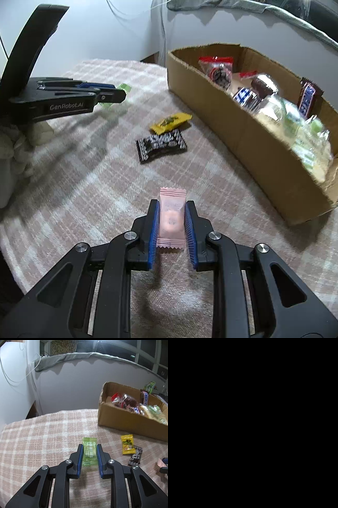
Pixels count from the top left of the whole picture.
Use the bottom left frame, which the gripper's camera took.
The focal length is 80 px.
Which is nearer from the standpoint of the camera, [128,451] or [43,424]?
[128,451]

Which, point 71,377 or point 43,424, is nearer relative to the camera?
point 43,424

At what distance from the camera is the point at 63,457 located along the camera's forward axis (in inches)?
5.41

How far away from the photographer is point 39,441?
0.161 metres

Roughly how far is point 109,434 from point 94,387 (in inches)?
20.89

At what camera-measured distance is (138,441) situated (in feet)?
0.511

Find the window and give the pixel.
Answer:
(99, 342)

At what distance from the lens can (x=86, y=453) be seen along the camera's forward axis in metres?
0.116

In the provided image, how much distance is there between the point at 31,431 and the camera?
6.97 inches

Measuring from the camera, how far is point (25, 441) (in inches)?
6.18

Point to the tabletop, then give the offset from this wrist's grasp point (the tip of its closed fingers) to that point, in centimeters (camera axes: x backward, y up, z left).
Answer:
(39, 436), offset (-3.8, 0.8, 11.5)

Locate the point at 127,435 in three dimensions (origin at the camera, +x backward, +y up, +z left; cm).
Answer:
(-16.1, -2.6, -9.8)

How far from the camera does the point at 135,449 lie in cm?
13.1

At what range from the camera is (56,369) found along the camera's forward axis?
17.34 inches

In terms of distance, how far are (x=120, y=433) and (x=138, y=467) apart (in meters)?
0.121

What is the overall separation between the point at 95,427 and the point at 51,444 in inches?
4.26

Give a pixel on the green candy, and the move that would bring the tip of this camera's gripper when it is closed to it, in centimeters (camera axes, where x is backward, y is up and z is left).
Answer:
[89, 449], offset (1.2, -0.2, 0.1)

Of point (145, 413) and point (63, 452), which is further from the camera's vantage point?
point (145, 413)

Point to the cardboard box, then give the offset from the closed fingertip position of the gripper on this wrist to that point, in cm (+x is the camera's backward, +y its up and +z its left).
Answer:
[130, 420], offset (-1.5, 4.6, -8.5)

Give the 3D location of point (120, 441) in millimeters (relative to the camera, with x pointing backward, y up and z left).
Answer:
(-159, -39, -80)

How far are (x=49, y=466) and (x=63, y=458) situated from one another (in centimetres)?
3.2
